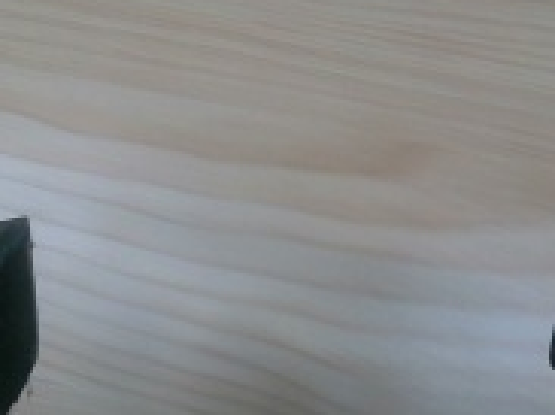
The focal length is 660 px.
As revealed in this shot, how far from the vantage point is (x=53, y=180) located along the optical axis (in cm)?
17.2

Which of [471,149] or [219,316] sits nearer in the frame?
[219,316]

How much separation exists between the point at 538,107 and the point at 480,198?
3.7cm

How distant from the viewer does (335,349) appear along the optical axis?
15.0 cm

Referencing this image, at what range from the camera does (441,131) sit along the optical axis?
7.26 inches

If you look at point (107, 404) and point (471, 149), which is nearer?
point (107, 404)

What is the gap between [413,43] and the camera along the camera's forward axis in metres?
0.202

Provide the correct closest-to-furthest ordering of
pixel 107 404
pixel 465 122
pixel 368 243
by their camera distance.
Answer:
pixel 107 404 → pixel 368 243 → pixel 465 122

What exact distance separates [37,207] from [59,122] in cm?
2.8

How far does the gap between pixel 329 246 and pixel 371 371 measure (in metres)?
0.032

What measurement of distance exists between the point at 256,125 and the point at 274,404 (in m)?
0.077

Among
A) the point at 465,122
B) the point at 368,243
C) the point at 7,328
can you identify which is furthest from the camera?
the point at 465,122

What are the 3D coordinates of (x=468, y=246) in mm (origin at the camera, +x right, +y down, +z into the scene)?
(47, 10, 166)

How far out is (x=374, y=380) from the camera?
14.7 centimetres

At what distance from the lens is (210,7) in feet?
0.682

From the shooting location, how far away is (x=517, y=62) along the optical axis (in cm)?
19.9

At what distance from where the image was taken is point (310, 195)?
0.564 ft

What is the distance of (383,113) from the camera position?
187mm

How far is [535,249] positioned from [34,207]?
0.126 metres

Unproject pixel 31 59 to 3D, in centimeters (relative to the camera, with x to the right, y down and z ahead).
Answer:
(-7.4, -4.5, 19.4)

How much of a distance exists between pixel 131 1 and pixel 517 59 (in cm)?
11.9

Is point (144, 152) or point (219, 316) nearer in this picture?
point (219, 316)

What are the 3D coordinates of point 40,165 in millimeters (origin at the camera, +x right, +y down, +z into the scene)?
(-64, -11, 174)
